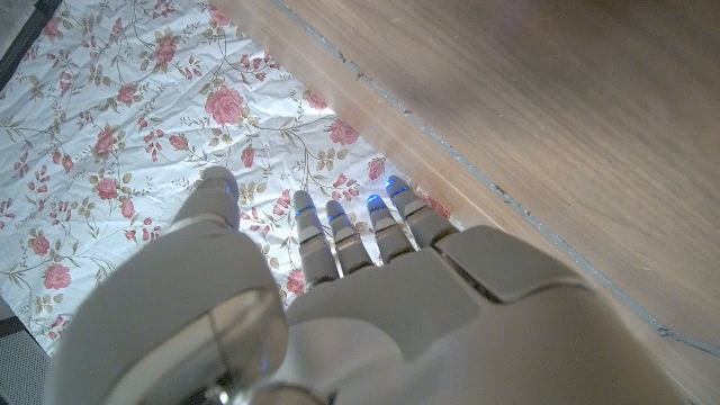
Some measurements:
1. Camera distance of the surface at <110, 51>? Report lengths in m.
0.598
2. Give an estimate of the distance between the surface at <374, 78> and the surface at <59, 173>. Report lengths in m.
0.807
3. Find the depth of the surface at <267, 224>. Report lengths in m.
0.529
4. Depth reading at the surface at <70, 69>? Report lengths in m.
0.609
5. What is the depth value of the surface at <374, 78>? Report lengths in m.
0.245
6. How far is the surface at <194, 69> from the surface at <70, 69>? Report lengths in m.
0.325
